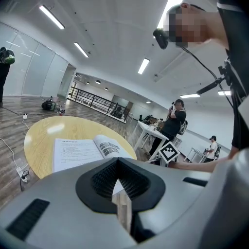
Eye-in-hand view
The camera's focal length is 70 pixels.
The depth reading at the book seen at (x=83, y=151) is 0.26 meters.
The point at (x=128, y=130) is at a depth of 3.65 meters.
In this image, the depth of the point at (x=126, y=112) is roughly 5.23 meters.
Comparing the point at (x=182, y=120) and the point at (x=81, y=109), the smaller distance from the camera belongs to the point at (x=182, y=120).
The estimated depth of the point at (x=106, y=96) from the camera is 5.40 meters.
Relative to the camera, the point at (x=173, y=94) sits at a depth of 4.63 meters.
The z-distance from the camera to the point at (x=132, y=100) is 5.48 meters.
